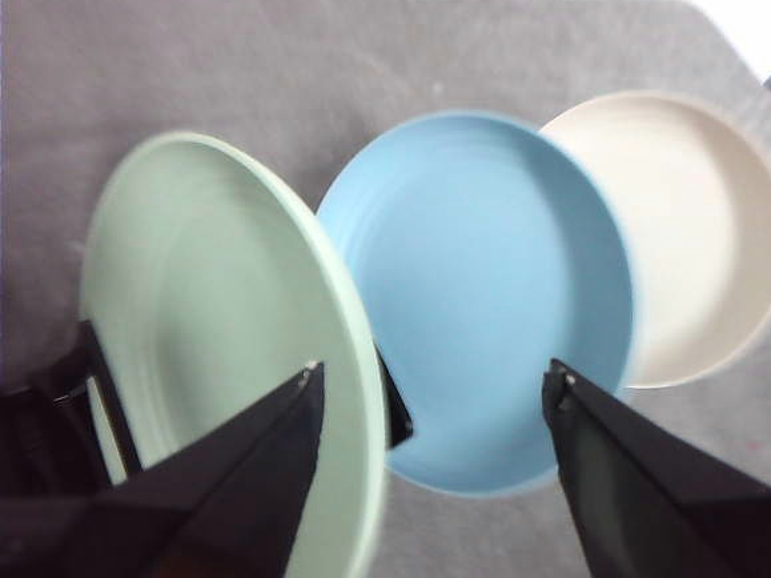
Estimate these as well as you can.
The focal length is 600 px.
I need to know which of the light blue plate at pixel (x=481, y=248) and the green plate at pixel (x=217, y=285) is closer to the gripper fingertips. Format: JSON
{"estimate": "green plate"}
